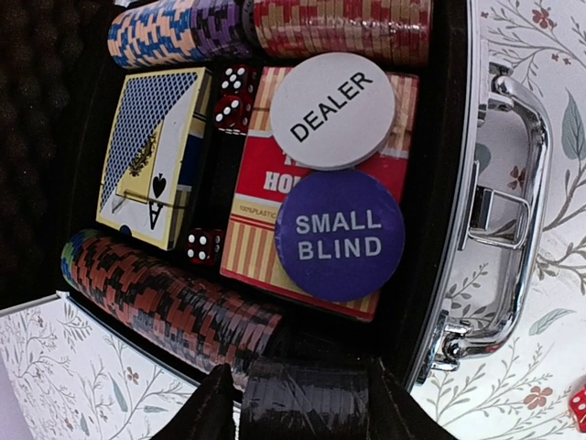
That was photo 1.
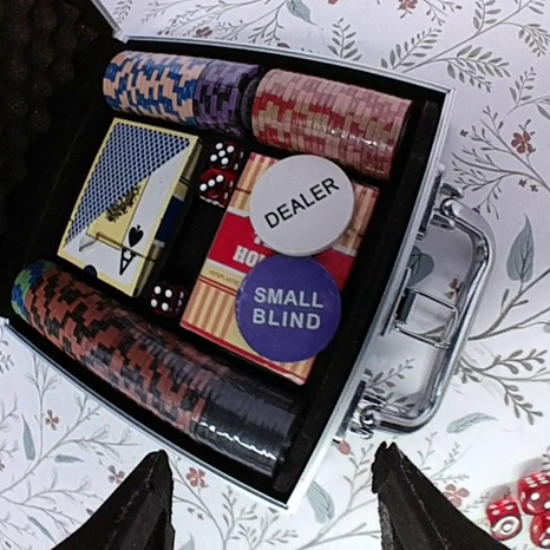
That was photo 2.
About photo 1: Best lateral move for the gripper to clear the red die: right.
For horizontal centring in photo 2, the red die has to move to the left.
